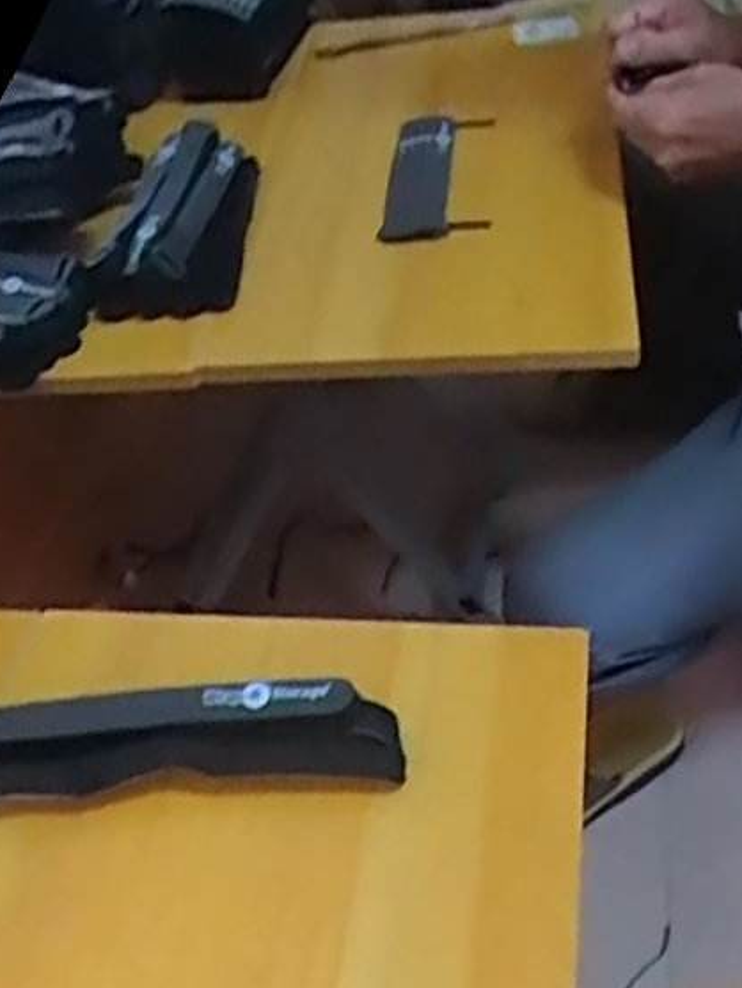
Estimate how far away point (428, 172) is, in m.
0.818
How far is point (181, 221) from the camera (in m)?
0.765
